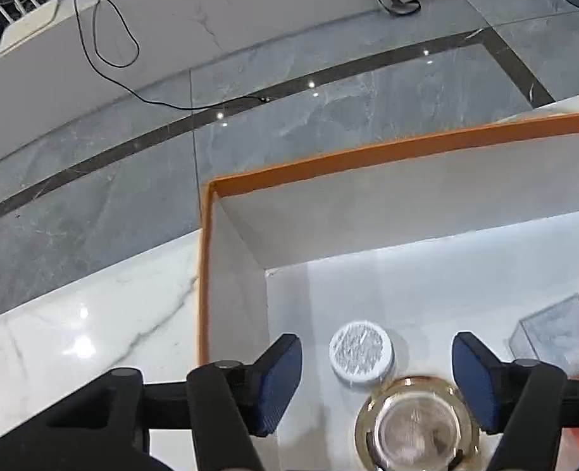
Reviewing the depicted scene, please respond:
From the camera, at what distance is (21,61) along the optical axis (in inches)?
41.79

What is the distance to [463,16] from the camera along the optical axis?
1.10m

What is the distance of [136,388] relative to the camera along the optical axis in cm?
9.4

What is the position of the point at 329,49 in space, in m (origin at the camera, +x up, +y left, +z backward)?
(0.475, -0.091, -1.140)

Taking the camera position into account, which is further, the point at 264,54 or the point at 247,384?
the point at 264,54

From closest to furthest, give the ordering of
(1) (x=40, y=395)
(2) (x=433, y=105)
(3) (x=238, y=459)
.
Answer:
1. (3) (x=238, y=459)
2. (1) (x=40, y=395)
3. (2) (x=433, y=105)

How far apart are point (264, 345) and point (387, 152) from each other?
15.6 cm

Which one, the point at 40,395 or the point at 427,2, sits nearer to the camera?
the point at 40,395

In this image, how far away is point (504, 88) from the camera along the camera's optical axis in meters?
0.94

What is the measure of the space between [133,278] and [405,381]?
9.89 inches

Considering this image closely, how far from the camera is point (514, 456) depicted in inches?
2.44

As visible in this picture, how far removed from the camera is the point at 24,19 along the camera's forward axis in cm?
107.5

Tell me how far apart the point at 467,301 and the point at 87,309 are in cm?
32.3

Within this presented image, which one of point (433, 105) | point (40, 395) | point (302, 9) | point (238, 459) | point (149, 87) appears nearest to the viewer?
point (238, 459)

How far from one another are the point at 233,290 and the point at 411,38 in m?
1.02

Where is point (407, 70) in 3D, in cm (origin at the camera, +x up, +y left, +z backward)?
(38.7, -26.6, -103.2)

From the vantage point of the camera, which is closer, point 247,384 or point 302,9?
point 247,384

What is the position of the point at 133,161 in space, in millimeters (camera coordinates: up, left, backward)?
(177, 387, -1105)

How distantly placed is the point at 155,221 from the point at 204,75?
0.45 meters

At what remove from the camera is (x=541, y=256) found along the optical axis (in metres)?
0.31

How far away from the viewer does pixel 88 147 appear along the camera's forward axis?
1.19 meters

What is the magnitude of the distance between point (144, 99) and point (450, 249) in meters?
1.10

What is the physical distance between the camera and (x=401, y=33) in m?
1.11
